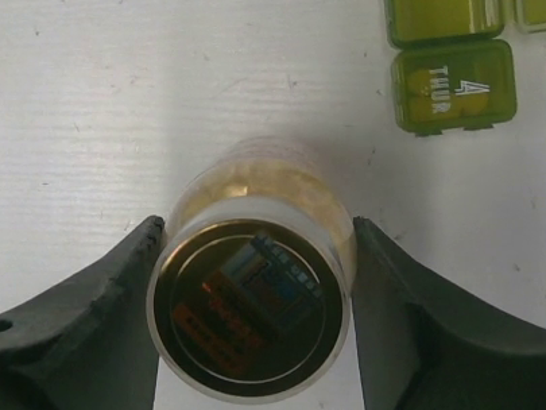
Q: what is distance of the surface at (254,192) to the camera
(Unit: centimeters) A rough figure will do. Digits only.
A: 12
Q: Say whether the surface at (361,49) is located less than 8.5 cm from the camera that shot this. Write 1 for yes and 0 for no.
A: 0
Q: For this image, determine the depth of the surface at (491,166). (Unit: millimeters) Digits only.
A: 203
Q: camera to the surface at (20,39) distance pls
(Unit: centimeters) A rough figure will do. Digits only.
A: 20
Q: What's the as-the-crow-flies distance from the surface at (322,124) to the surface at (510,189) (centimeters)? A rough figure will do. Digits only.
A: 8
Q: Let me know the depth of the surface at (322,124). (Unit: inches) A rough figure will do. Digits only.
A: 8
